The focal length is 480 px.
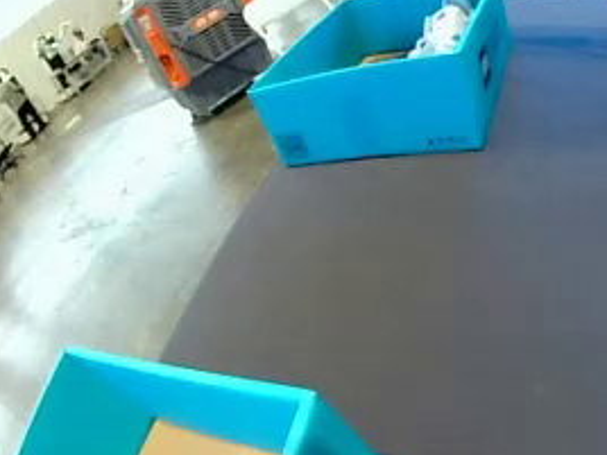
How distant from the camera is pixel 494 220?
47.4cm

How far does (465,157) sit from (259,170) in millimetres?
2037

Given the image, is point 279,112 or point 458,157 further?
point 279,112

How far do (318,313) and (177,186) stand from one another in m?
2.576

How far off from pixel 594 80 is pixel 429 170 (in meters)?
0.306

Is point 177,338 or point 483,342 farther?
point 177,338

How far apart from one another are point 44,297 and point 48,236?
0.898 metres

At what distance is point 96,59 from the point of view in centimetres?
772.4

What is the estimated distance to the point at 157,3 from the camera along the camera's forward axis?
2.855 m

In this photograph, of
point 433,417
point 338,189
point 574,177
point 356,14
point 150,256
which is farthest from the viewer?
point 150,256

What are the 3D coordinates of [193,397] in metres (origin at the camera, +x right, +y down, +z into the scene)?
(-0.086, 0.119, 0.334)

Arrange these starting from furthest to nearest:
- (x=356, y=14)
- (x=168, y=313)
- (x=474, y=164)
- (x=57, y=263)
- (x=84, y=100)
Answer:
1. (x=84, y=100)
2. (x=57, y=263)
3. (x=168, y=313)
4. (x=356, y=14)
5. (x=474, y=164)

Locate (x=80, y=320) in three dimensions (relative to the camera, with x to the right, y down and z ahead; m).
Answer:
(-1.255, 0.434, 2.406)

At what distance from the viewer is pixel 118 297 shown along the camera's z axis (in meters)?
2.346

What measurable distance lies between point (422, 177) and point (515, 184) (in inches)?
4.67

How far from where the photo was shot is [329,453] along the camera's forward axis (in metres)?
0.254

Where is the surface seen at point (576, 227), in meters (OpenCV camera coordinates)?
(0.267, -0.007, 0.420)

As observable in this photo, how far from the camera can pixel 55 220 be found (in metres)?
3.751

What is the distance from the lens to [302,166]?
2.366ft

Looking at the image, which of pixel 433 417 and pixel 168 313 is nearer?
pixel 433 417

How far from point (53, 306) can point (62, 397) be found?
269.7 cm

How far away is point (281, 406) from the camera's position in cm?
27.1

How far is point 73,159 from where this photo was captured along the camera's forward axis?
4797mm
